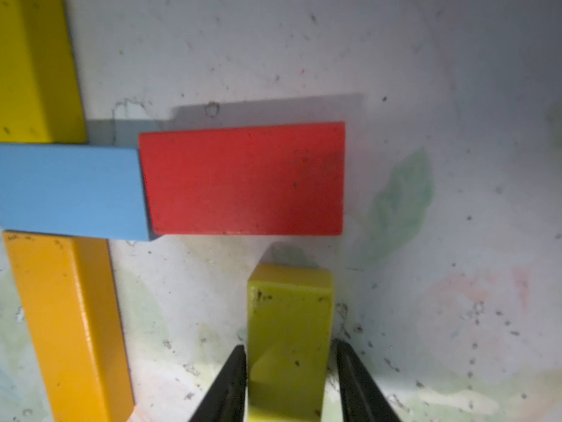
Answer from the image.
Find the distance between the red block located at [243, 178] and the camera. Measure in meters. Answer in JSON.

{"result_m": 0.067}

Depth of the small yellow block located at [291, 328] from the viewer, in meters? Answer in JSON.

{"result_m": 0.077}

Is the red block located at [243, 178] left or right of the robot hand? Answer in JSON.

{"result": "left"}

